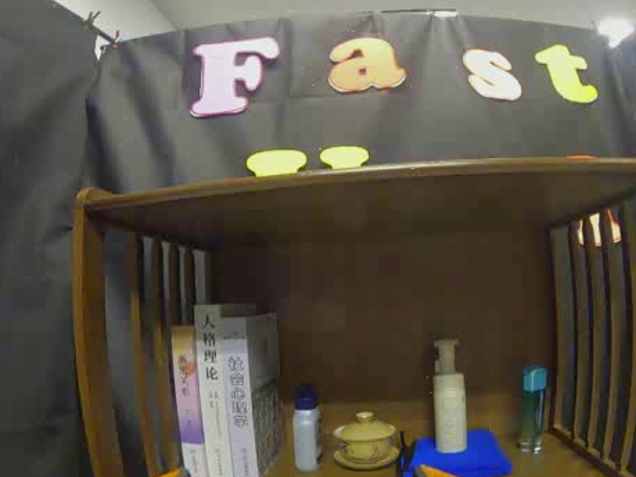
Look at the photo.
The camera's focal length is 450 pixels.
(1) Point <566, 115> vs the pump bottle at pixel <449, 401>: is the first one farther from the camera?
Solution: yes
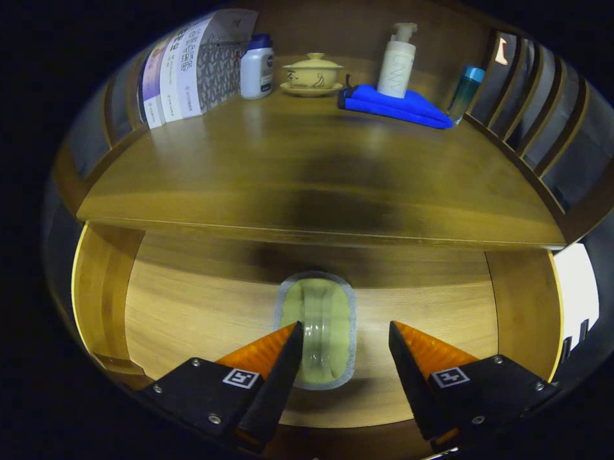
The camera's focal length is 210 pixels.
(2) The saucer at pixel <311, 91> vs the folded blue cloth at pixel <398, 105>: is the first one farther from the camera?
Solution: yes
